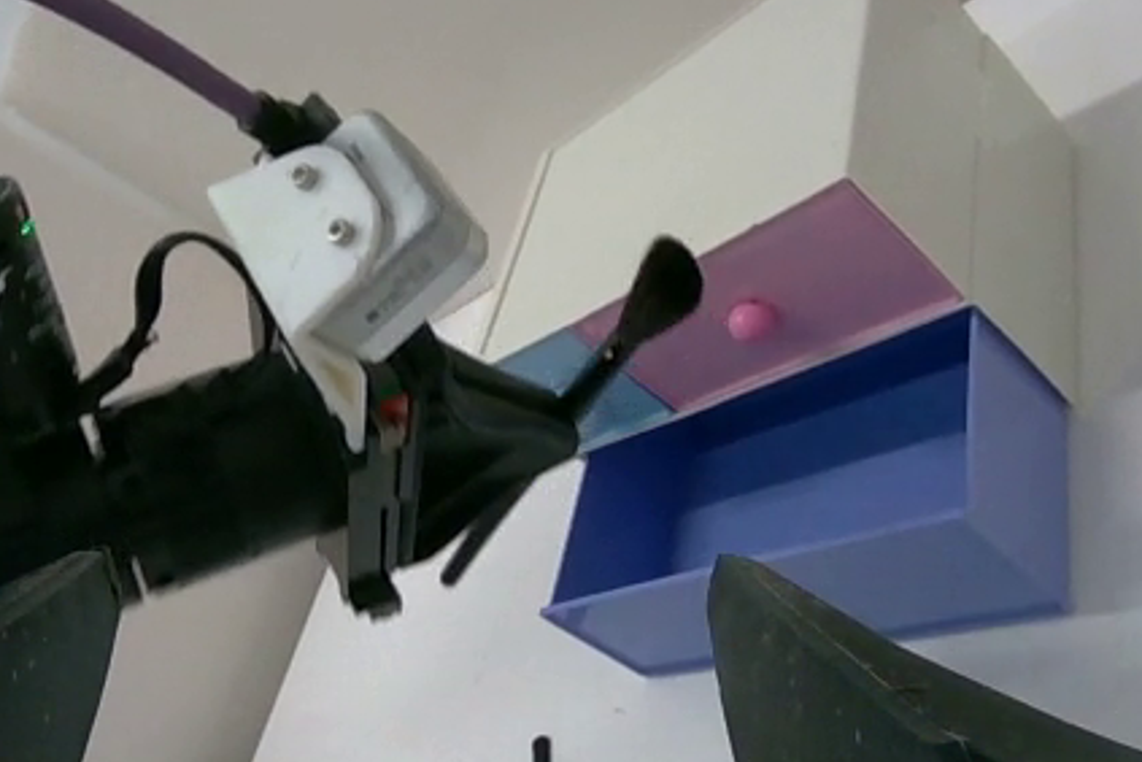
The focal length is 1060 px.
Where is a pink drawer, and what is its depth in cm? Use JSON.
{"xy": [830, 276], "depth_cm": 41.5}
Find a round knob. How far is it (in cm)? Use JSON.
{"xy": [751, 320], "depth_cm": 43.8}
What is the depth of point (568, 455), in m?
0.369
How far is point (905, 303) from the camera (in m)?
0.414
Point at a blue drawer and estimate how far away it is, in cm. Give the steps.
Position in the image: (894, 474)
Opposite edges: (571, 531), (1067, 452)
Span in pixels = √((1067 - 571)² + (531 - 452)²) = 502 px
Physical span ≈ 23.1 cm
Distance = focal length × physical span / span in pixels = 1060 × 23.1 / 502 = 48.8 cm
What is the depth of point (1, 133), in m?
0.970
